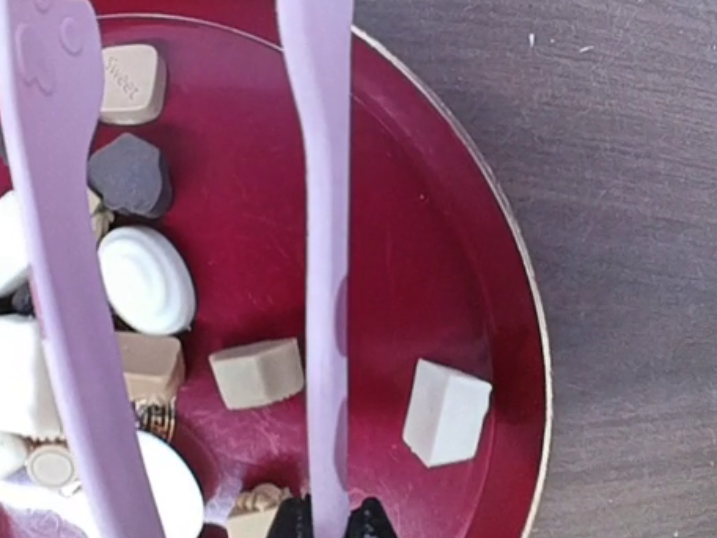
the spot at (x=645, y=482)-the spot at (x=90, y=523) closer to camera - the spot at (x=90, y=523)
